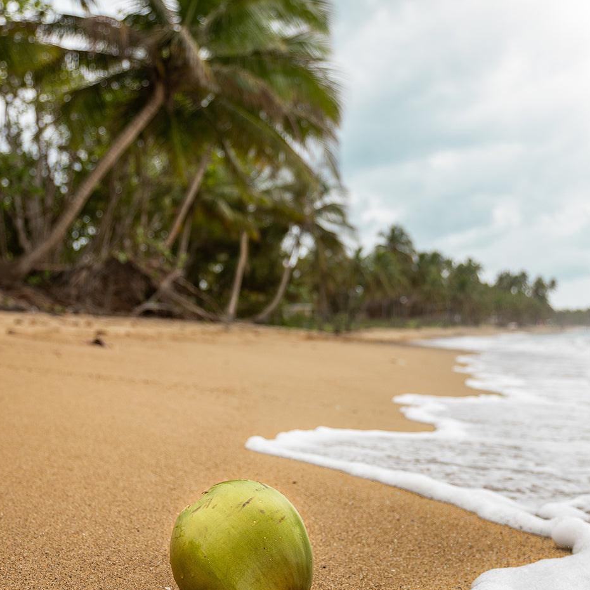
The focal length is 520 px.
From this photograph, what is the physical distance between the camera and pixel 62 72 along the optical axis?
10.1 m

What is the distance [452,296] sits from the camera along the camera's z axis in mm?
59382

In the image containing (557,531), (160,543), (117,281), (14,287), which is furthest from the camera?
(117,281)

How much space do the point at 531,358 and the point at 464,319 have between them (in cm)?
5611

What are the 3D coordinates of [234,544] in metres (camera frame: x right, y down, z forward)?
(-0.11, 0.45, 0.92)

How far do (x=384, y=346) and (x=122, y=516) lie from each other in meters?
14.7

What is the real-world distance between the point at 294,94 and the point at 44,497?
396 inches

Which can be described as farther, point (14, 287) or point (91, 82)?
point (91, 82)

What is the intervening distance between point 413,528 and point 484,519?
0.30 metres

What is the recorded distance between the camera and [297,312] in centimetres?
3130

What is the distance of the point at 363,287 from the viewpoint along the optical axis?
3664 centimetres

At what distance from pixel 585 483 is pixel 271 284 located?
20.1 meters

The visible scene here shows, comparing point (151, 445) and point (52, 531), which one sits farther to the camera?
point (151, 445)

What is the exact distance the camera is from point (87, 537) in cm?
135

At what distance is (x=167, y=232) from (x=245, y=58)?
1069cm

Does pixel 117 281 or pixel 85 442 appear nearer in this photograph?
pixel 85 442

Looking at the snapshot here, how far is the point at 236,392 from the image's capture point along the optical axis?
150 inches

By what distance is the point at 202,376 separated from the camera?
4.36m

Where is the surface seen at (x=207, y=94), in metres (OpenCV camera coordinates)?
(-1.76, -4.03, 10.68)

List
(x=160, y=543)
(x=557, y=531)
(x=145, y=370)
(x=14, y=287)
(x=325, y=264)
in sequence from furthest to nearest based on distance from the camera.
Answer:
1. (x=325, y=264)
2. (x=14, y=287)
3. (x=145, y=370)
4. (x=557, y=531)
5. (x=160, y=543)

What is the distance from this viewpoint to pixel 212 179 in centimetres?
1484

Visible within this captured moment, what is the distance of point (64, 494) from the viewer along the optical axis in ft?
5.28

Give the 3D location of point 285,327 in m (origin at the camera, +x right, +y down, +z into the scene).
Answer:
(-0.34, 1.17, 18.80)
